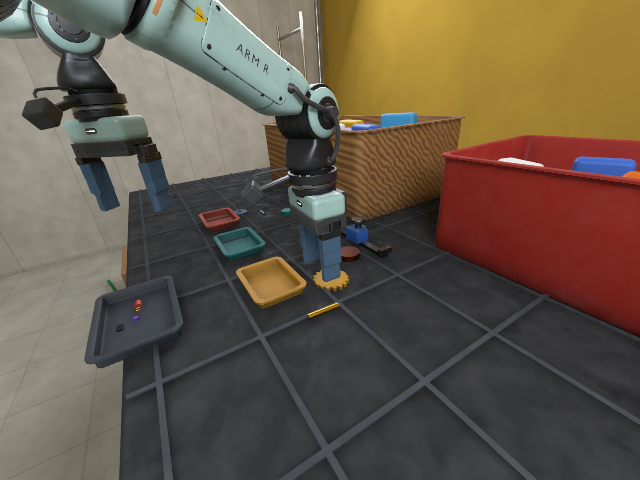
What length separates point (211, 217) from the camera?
983mm

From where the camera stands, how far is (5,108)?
6.247 ft

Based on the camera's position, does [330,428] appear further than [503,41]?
No

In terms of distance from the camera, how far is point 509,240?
1.763 ft

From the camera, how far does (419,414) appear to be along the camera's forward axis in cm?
33.9

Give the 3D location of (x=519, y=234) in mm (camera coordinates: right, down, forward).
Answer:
(361, -10, 519)

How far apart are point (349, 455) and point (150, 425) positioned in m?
0.242

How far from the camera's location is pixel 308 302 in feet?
1.776

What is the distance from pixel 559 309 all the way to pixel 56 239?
3.081 m

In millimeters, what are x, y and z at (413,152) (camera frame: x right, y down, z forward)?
(284, -265, 871)

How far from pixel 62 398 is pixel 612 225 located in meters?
1.843

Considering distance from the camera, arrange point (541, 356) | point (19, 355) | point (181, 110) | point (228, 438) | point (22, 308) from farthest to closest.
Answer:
1. point (181, 110)
2. point (22, 308)
3. point (19, 355)
4. point (541, 356)
5. point (228, 438)

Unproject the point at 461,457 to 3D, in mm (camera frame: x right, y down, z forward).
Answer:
(146, 225, 297)

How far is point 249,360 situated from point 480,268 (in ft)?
1.588

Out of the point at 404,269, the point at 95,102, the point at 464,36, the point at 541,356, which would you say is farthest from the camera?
the point at 464,36

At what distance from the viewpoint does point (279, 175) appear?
4.223 feet

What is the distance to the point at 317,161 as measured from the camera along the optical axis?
0.366 metres

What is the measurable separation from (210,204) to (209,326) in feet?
2.399

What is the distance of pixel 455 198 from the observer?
610 millimetres

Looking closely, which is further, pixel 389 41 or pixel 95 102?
pixel 389 41

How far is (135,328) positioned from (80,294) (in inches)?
75.68

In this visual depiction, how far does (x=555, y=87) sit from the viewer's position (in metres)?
1.389

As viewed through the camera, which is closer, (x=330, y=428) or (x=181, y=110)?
(x=330, y=428)
